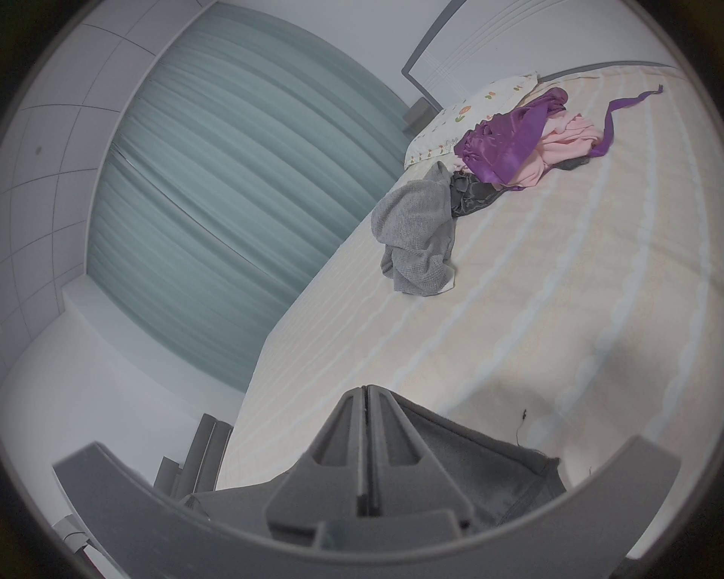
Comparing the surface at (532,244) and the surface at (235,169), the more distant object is the surface at (235,169).
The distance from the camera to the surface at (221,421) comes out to 1.60 meters.
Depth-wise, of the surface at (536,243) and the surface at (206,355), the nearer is the surface at (536,243).
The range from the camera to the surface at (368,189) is 1.34 meters.
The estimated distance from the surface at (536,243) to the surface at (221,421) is 2.72 meters.
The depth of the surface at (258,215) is 1.25 meters.
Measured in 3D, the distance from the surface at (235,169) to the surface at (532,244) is 1.60 meters.
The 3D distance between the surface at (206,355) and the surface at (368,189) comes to 2.31 meters.
